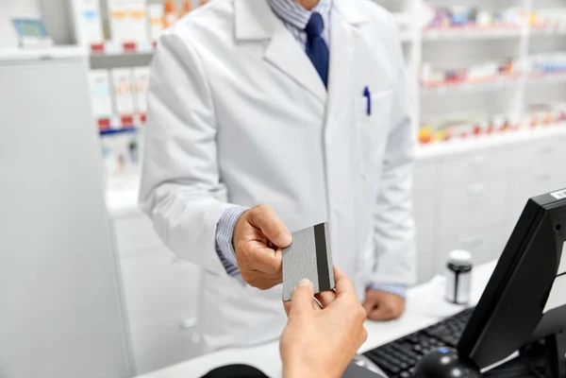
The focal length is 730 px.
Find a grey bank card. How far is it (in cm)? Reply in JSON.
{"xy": [308, 260], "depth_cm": 89.8}
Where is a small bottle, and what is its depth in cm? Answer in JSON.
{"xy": [458, 277], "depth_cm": 126.9}
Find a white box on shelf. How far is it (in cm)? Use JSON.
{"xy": [101, 94], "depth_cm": 188.0}
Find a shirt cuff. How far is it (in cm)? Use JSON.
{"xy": [227, 239], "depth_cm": 100.1}
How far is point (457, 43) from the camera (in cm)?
262.3
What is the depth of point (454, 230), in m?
2.335
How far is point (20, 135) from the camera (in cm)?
150.7
